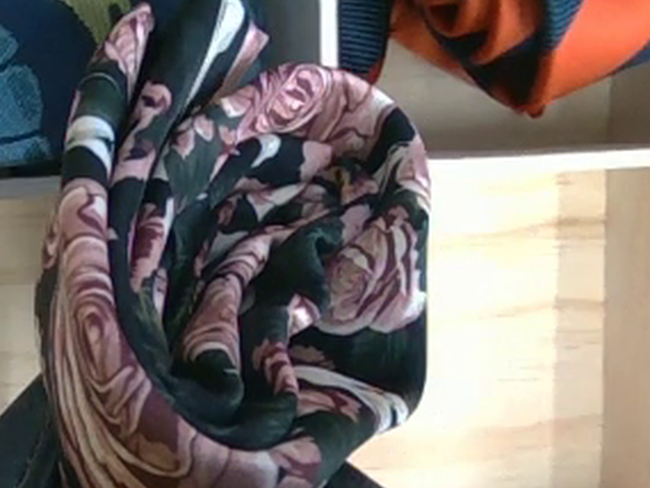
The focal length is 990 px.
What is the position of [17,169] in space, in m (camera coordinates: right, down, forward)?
(-0.050, -0.012, 0.156)

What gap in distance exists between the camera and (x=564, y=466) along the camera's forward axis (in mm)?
284

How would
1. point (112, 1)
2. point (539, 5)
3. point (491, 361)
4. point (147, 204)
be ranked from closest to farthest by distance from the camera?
point (147, 204), point (112, 1), point (539, 5), point (491, 361)

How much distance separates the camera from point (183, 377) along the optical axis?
0.348 feet

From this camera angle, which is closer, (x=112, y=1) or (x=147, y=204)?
(x=147, y=204)

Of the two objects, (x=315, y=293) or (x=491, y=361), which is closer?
(x=315, y=293)

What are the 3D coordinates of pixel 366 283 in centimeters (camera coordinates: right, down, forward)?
(0.4, 0.5, 12.0)

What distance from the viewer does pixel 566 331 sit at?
0.28 metres

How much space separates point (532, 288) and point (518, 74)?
73 mm

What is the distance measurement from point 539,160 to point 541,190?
61 millimetres

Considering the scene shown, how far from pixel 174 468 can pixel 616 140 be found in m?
0.20

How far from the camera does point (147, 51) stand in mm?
122

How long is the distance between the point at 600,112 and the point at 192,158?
0.18m

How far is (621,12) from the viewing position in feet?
0.68

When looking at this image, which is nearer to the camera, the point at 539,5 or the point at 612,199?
the point at 539,5

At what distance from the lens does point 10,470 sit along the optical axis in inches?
3.85

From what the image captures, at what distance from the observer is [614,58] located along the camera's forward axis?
215mm

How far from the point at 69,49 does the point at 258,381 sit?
0.06m

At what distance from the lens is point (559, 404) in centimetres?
28.1

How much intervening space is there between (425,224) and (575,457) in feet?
0.59

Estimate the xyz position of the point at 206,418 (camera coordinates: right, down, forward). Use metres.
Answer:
(-0.012, 0.018, 0.100)

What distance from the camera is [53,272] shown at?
0.10m

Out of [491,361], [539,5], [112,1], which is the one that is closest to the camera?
[112,1]
